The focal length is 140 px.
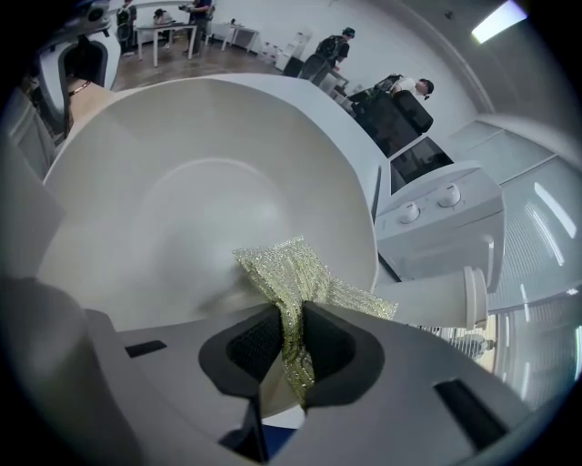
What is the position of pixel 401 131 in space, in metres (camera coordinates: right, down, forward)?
(0.794, -0.772, 0.736)

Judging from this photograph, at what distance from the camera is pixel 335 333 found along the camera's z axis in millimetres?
65

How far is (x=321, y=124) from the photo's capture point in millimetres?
368

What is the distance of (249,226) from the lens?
0.557ft

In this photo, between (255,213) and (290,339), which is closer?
(290,339)

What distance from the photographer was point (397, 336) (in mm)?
45

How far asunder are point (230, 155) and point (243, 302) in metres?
0.199

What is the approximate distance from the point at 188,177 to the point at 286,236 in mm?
153

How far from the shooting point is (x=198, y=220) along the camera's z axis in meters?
0.141

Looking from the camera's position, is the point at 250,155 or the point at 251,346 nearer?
the point at 251,346

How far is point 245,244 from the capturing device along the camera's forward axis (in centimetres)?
16.1

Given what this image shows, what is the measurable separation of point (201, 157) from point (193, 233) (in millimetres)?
109

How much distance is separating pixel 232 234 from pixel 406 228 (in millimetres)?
268

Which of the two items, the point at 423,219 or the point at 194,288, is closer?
the point at 194,288

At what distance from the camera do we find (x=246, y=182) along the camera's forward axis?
7.19 inches

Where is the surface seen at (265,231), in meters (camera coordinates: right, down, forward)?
(-0.038, -0.004, 0.178)

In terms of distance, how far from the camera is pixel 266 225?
7.14 inches

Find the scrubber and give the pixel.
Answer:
(292,272)
